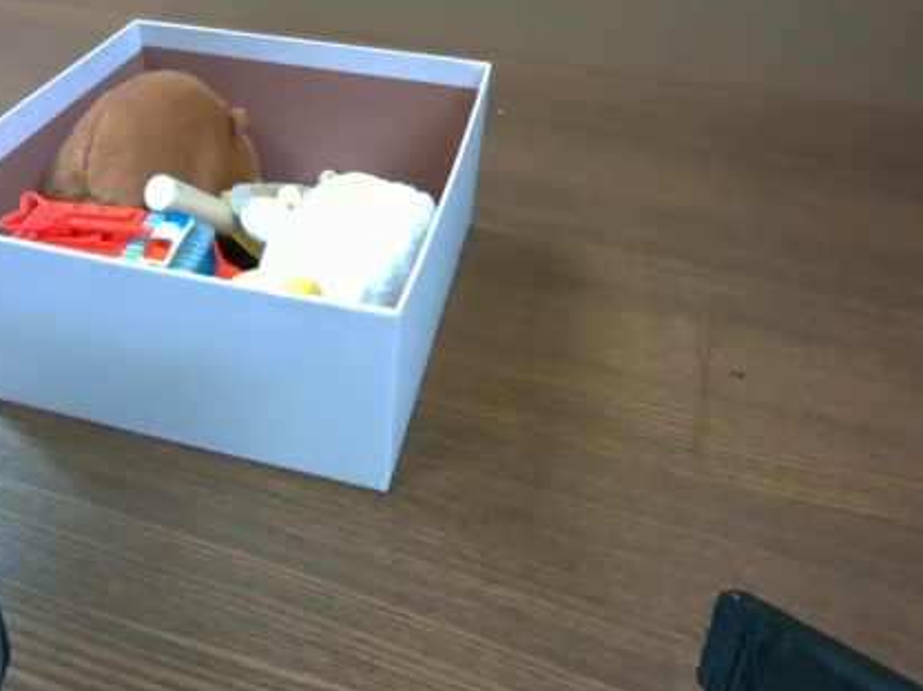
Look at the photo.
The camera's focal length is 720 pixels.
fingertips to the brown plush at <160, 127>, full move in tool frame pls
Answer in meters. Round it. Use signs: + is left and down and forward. [0.10, -0.03, 0.26]
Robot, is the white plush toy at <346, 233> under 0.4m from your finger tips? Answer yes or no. Yes.
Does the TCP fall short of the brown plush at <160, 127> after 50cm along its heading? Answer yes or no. No.
